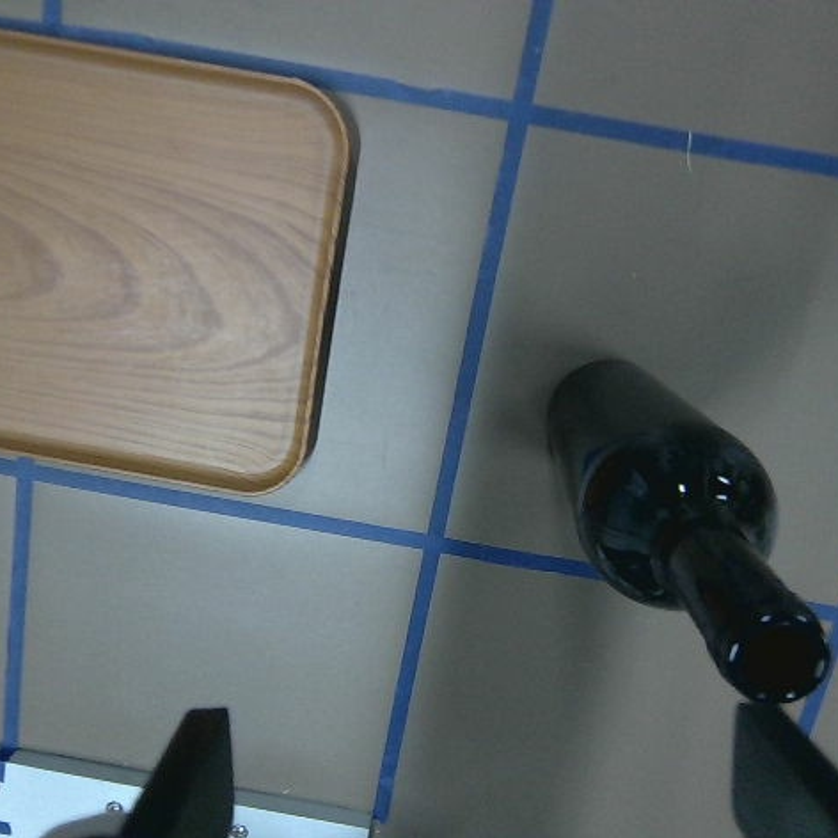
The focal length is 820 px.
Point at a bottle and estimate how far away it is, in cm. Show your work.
Location: (670, 498)
Edge pixels: (635, 598), (754, 454)
Span in pixels = √((754 - 635)² + (598 - 454)²) = 187 px
Actual span ≈ 6.8 cm
Distance = focal length · actual span / span in pixels = 820 · 6.8 / 187 = 29.8 cm
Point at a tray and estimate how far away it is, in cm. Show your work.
Location: (91, 235)
Edge pixels: (38, 457), (105, 49)
Span in pixels = √((105 - 38)² + (457 - 49)²) = 413 px
Actual span ≈ 22.6 cm
Distance = focal length · actual span / span in pixels = 820 · 22.6 / 413 = 44.9 cm
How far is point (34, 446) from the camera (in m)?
0.47
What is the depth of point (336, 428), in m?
0.46
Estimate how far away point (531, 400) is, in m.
0.45
